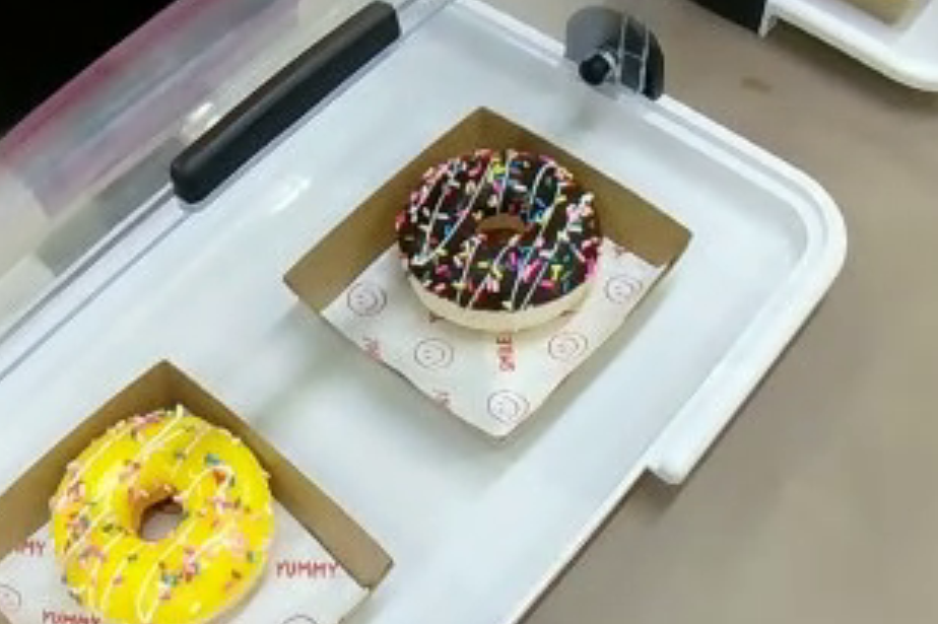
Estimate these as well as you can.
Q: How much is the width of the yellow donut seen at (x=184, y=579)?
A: Just about 9.0 cm.
